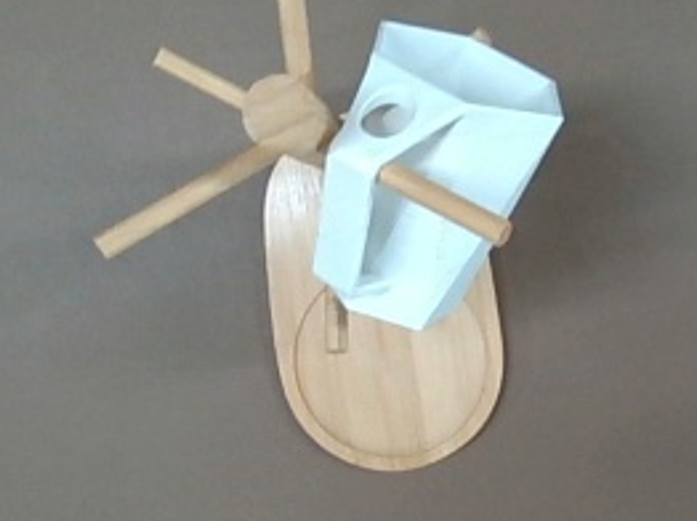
Find the real distance, not the image one, between the spot at pixel (304, 410) and the cup seen at (450, 171).
Roughly 28.7 cm.
How far away from the viewer does the spot at pixel (211, 317) sit?
The depth is 65.0 cm.
Between the spot at pixel (152, 179) and the spot at pixel (211, 317), what's the distance?
About 9.2 cm apart.
dist the spot at pixel (285, 187) to the spot at pixel (440, 477)?
~20.2 cm
depth of the cup seen at (450, 171)
Somewhere near 38.3 cm.
Which one's nearer, the spot at pixel (304, 410) or the spot at pixel (336, 192)?
The closer one is the spot at pixel (336, 192).
